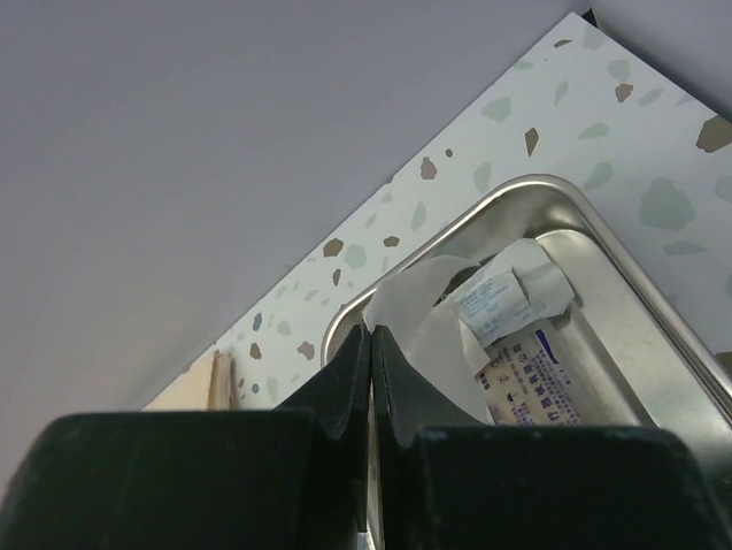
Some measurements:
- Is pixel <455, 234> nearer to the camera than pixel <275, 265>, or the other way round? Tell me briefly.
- Pixel <455, 234> is nearer.
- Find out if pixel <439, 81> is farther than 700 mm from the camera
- no
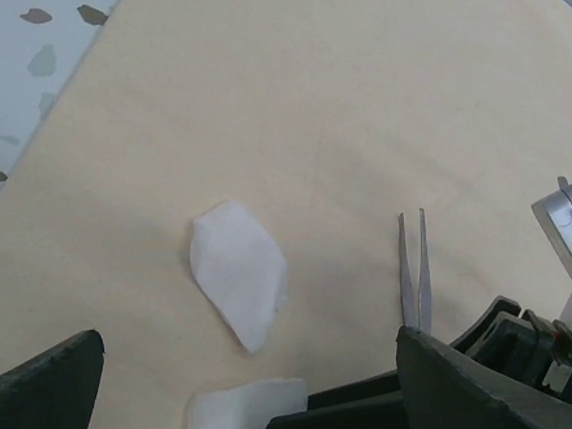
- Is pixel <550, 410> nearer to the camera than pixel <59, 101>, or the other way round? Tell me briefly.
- Pixel <550, 410> is nearer.
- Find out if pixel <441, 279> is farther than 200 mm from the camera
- yes
